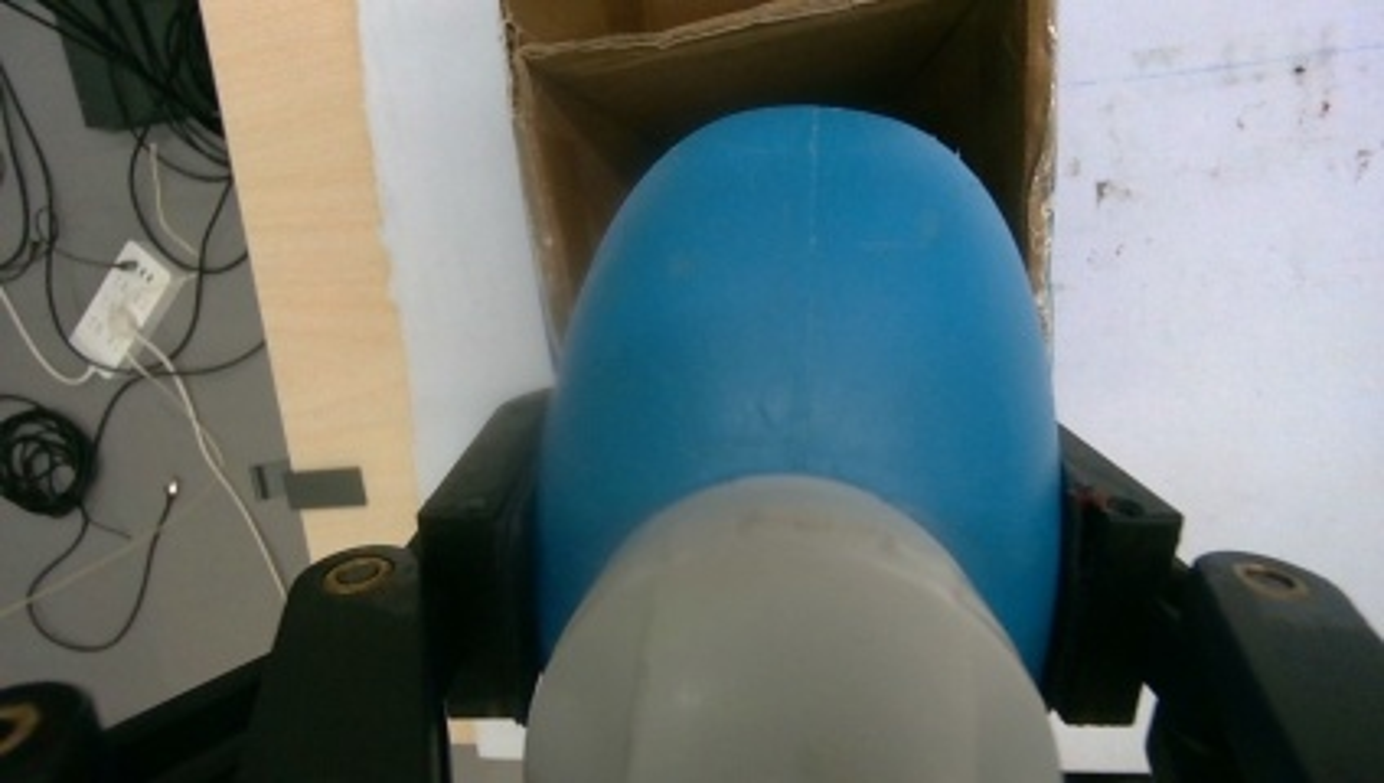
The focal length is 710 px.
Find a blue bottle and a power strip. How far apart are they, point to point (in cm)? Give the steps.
Blue bottle: pixel (801, 311), depth ≈ 7.4 cm
Power strip: pixel (119, 301), depth ≈ 110.0 cm
Offset in the image plane ≈ 91.9 cm
Depth offset = 110.0 - 7.4 = 102.6 cm
Total distance = sqrt(offset in the image plane^2 + depth offset^2) = sqrt(91.9^2 + 102.6^2) = 137.7 cm
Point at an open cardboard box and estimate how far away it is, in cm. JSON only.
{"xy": [572, 99], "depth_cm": 15.8}
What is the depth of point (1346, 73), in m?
0.25
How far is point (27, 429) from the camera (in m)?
1.17
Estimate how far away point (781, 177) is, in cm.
8.1
